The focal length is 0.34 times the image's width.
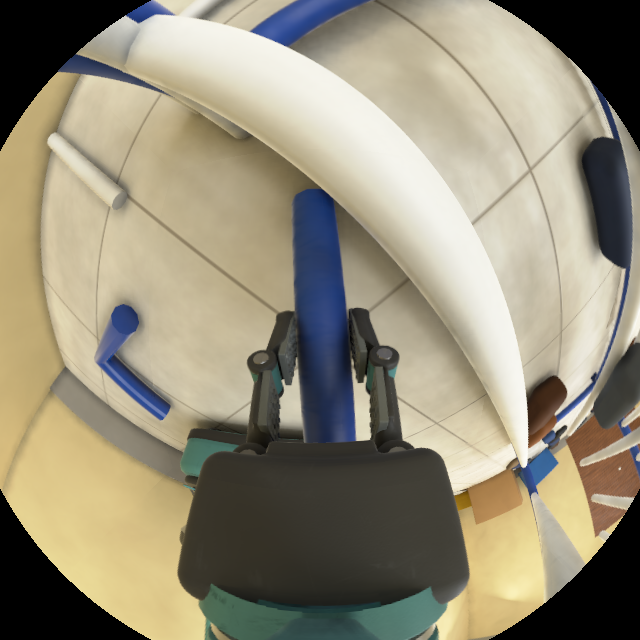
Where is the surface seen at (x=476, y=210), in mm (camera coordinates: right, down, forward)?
(168, -117, 170)

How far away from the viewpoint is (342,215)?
0.189 meters

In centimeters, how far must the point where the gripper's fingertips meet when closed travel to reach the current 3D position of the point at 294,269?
4.8

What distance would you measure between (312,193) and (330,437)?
6.32 inches

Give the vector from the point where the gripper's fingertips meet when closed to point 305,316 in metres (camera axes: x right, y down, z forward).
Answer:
(-0.010, -0.013, -0.010)

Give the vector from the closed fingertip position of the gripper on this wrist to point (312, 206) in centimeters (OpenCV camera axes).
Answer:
(-0.7, -8.9, 0.1)

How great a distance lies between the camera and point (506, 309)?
0.227 ft

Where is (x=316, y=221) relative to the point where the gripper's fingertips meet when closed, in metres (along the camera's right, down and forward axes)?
(-0.004, -0.076, -0.001)

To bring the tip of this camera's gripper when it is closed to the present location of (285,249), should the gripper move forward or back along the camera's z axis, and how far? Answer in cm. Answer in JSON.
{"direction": "forward", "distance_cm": 7.4}

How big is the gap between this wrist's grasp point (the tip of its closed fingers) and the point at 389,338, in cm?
16.3

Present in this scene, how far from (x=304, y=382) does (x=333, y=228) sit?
101 millimetres

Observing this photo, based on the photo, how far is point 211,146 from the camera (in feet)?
0.477

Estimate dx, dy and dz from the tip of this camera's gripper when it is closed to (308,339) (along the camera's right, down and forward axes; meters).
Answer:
(-0.009, 0.000, -0.013)

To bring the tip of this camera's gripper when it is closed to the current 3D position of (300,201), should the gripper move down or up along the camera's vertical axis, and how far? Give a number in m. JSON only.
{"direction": "up", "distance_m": 0.096}

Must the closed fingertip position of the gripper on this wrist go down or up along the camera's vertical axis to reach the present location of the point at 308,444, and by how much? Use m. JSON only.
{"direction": "down", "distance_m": 0.026}

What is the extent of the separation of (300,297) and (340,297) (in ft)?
0.079

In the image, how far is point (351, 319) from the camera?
0.131 m

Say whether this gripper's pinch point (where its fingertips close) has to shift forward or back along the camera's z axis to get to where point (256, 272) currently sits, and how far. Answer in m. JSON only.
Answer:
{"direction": "forward", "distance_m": 0.090}

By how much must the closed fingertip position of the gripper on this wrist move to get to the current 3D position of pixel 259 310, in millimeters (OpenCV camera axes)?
(-74, -22, 118)

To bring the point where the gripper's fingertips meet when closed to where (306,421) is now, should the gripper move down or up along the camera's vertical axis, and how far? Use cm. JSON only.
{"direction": "down", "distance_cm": 4.9}
